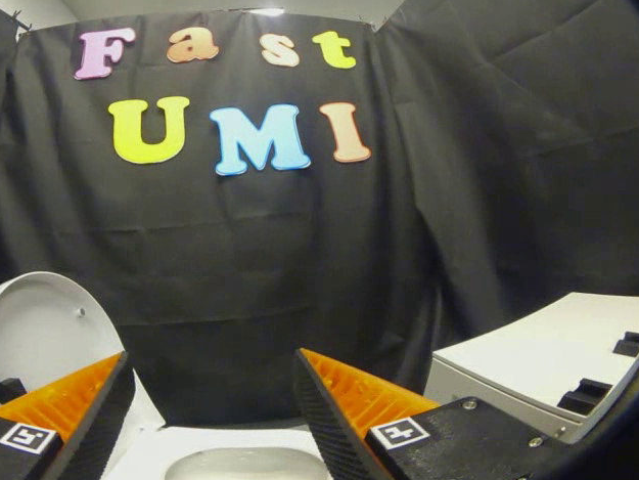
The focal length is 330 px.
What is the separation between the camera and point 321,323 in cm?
119.5

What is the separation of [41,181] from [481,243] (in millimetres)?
1499

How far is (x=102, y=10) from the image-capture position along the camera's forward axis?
5.307 feet

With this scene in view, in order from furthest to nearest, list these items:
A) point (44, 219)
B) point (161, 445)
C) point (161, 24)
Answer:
point (161, 24), point (44, 219), point (161, 445)

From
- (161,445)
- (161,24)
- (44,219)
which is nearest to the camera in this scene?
(161,445)

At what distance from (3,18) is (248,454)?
6.416 ft

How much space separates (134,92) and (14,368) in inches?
45.49

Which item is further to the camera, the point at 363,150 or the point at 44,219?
the point at 363,150

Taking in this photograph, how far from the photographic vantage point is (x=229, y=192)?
3.614ft

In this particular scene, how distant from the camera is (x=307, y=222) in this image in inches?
46.94

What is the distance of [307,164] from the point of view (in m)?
1.212

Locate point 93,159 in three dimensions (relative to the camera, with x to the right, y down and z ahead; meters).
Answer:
(-0.760, -0.319, 0.926)

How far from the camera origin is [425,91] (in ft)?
3.951

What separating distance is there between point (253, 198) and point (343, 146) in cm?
43.5

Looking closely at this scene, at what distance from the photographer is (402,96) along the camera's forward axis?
4.326 ft

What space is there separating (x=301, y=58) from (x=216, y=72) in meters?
0.388

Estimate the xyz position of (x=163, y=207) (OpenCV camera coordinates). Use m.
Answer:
(-0.516, -0.123, 1.022)

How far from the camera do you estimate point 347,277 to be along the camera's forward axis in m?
1.241

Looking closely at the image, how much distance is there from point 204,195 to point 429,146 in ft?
2.840

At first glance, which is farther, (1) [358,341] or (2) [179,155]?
(1) [358,341]

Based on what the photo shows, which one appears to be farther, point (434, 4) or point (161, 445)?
point (434, 4)

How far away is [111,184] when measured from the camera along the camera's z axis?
0.960 metres

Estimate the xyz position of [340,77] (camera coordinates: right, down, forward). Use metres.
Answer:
(0.139, -0.796, 1.313)
